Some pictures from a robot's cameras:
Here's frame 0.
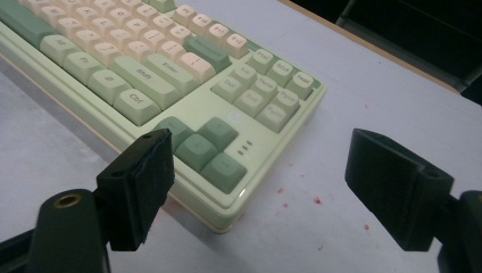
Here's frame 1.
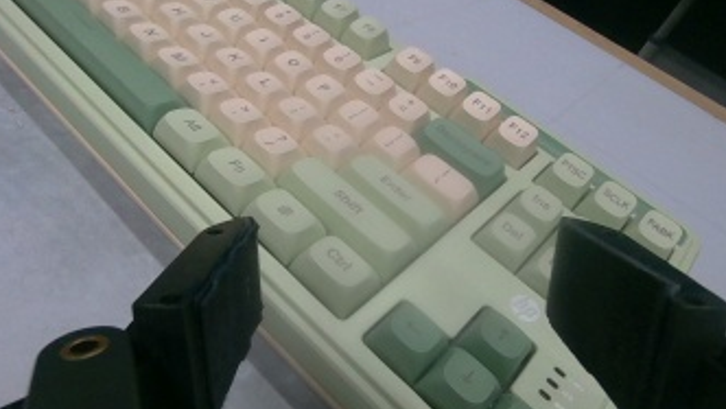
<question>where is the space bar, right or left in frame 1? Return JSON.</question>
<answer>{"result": "left"}</answer>
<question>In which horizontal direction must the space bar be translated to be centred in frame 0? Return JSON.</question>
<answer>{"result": "right"}</answer>
